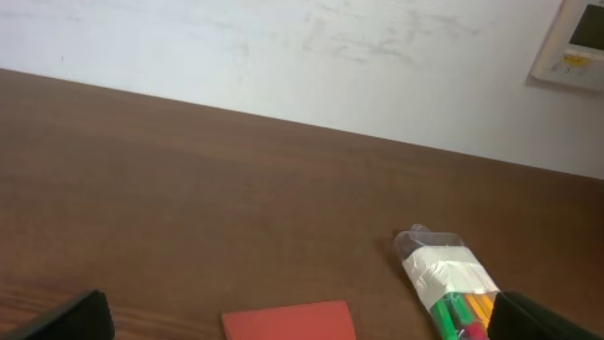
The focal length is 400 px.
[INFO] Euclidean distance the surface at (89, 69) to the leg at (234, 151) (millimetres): not visible
